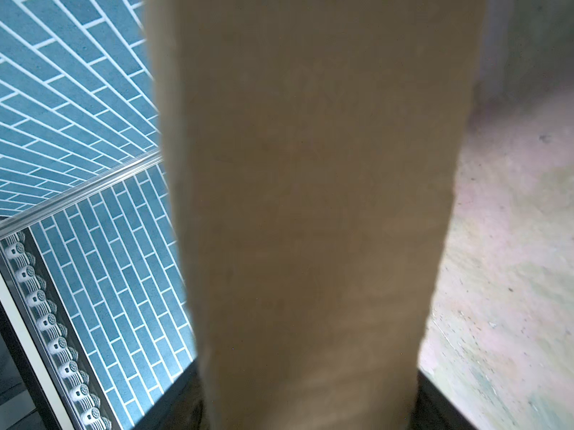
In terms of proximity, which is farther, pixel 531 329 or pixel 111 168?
pixel 111 168

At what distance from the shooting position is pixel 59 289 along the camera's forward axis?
0.82m

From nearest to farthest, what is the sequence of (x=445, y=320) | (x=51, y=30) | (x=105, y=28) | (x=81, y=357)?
(x=445, y=320) < (x=51, y=30) < (x=105, y=28) < (x=81, y=357)

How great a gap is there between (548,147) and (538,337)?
11.2 centimetres

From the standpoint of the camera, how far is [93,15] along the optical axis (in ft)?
1.35

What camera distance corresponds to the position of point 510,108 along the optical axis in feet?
0.34

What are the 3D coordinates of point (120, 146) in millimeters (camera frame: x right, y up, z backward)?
(-489, 187, -741)

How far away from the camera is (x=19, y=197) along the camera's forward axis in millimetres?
739

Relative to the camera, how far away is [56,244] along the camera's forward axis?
83.3cm

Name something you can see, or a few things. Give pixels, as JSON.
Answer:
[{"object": "cardboard", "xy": [318, 186]}]

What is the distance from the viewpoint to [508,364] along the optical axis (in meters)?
0.17

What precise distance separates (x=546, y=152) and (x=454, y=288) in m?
0.13

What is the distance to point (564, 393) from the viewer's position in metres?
0.14

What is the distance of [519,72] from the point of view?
9.7cm

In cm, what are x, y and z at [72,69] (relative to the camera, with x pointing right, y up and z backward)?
(-39.3, 25.0, -47.3)

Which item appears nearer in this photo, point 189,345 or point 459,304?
point 459,304

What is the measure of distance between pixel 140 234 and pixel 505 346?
0.94 meters

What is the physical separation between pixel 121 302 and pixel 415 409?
3.247 feet
